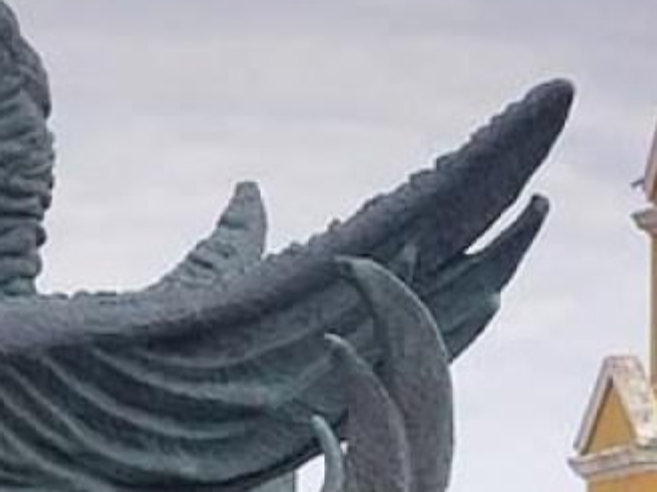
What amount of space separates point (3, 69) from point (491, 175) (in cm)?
94

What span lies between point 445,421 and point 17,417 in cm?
79

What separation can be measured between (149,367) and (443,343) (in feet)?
1.81

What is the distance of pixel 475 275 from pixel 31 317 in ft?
2.85

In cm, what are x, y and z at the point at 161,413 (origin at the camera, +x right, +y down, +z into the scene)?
(-31, 31, 1088)

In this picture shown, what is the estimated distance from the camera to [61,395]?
35.6 ft

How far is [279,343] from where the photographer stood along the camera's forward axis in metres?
10.9

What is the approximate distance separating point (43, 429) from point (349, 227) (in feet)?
2.26

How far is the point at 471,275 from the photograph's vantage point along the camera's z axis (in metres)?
11.1

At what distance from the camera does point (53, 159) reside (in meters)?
11.1

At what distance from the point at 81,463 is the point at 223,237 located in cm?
75

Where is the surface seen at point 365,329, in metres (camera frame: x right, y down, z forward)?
(0.07, 0.15, 10.89)

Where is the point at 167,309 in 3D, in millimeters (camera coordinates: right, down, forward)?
(-302, 118, 10927)

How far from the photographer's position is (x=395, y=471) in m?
10.7

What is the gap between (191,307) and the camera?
35.9ft

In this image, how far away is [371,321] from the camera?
10.8 metres

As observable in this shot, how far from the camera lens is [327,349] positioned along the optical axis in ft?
35.8

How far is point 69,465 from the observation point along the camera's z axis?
10864mm
